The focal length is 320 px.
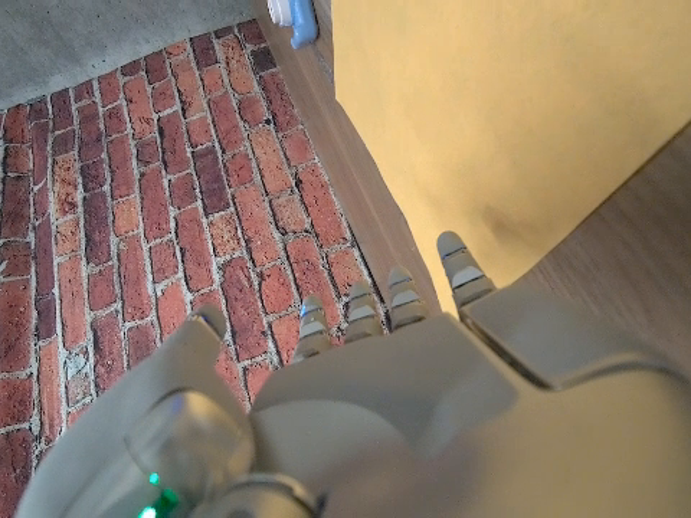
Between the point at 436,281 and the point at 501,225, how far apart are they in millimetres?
126

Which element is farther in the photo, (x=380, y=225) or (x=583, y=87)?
(x=380, y=225)

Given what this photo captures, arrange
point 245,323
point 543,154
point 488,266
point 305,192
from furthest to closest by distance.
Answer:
point 305,192 > point 245,323 > point 488,266 > point 543,154

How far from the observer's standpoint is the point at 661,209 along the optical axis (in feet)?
0.400

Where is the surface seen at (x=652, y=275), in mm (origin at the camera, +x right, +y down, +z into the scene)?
(115, 6, 133)

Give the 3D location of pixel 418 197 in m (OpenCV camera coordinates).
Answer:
(0.064, -0.051, 0.301)

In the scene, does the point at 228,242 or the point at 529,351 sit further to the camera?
the point at 228,242

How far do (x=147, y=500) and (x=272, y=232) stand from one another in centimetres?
61.6

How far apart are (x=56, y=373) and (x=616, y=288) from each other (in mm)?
808

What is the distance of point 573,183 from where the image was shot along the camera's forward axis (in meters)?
0.150

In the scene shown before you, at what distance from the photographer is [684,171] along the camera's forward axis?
0.370 ft

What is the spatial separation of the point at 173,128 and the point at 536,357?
88.5 cm

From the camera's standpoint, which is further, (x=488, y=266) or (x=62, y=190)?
(x=62, y=190)

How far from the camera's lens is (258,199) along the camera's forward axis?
0.671 m

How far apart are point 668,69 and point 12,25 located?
4.025 feet

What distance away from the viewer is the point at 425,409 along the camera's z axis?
61 mm

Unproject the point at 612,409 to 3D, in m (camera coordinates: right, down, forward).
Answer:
(0.040, 0.021, 0.052)

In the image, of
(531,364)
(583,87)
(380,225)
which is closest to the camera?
(531,364)

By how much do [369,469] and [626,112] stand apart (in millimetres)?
139

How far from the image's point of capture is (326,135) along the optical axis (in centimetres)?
56.4

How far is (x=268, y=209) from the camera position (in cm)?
66.3

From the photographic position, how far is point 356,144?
42.3cm

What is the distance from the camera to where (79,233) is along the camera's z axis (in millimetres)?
660
